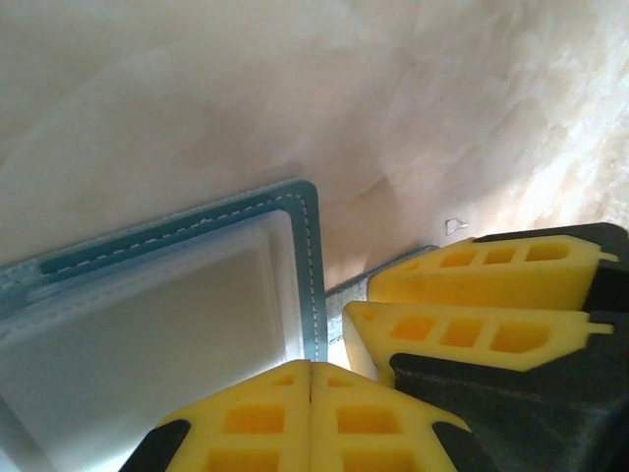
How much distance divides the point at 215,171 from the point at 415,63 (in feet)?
0.200

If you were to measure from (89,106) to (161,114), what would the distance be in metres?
0.012

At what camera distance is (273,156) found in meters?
0.088

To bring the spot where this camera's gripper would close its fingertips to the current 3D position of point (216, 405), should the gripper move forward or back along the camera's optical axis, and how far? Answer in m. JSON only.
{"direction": "back", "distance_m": 0.025}

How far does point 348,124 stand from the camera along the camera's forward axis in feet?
0.316

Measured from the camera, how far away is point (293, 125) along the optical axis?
8.7 centimetres

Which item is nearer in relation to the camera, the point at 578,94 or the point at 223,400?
the point at 223,400

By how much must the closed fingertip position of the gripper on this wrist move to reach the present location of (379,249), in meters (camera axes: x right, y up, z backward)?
(0.022, 0.031, -0.032)

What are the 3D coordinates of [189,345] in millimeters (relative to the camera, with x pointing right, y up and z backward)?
(-26, -23, -83)

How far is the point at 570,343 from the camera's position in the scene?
0.068 metres

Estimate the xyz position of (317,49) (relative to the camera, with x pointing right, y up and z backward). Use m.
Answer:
(0.002, 0.041, -0.083)

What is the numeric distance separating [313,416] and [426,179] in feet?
0.282

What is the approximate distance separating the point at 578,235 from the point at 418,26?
70mm

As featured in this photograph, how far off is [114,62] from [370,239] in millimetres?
82

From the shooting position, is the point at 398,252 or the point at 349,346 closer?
the point at 349,346

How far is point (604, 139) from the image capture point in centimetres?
20.3

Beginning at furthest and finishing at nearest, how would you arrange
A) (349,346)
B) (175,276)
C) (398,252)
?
(398,252), (349,346), (175,276)

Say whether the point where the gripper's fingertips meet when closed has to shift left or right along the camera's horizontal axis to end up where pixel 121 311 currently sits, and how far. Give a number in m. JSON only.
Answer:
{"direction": "left", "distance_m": 0.036}

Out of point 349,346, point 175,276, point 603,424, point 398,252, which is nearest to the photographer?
point 603,424

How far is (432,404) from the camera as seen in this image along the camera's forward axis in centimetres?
7.4

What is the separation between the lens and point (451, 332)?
0.284ft

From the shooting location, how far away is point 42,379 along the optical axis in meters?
0.067

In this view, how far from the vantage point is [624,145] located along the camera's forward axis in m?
0.225

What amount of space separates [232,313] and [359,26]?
7.1cm

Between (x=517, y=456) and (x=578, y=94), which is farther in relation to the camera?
(x=578, y=94)

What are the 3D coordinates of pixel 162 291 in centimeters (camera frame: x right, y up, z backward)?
(-2.8, -1.0, -7.5)

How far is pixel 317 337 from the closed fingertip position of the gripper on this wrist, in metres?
0.024
